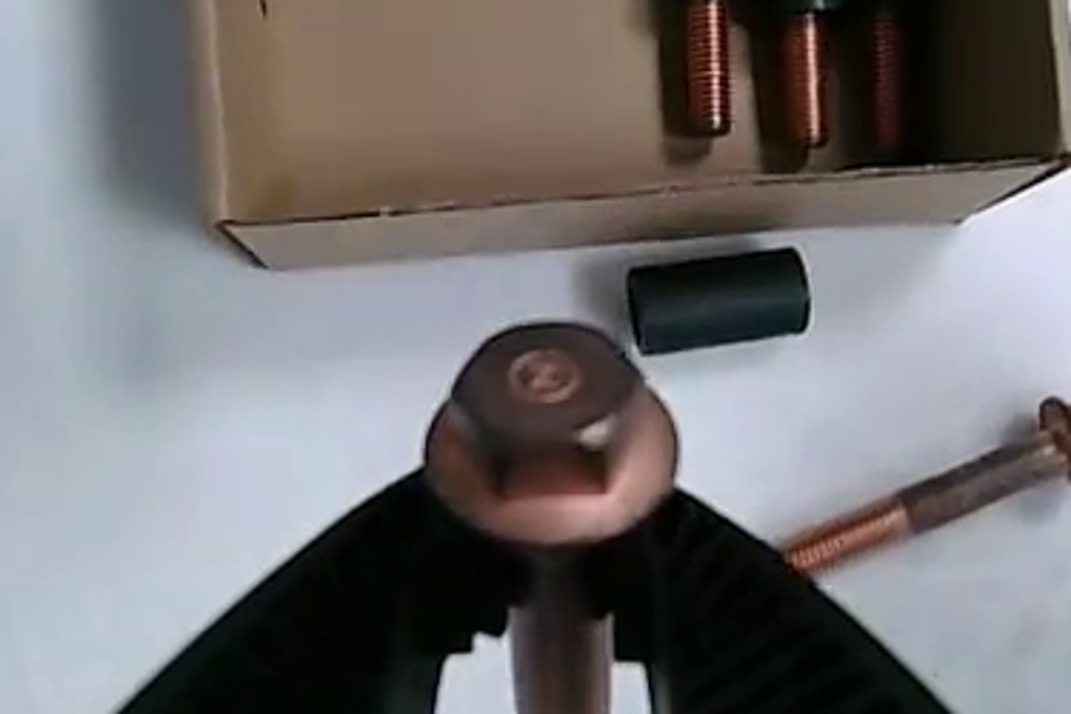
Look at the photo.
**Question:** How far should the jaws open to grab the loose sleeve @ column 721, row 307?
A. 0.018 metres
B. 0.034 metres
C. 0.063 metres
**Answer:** A. 0.018 metres

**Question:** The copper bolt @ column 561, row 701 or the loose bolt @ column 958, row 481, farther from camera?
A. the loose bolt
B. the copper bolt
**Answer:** A. the loose bolt

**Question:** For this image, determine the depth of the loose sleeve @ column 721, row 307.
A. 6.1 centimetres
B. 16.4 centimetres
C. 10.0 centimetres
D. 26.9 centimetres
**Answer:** D. 26.9 centimetres

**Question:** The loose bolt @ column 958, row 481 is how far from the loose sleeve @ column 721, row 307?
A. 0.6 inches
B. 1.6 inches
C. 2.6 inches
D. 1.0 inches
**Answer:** C. 2.6 inches

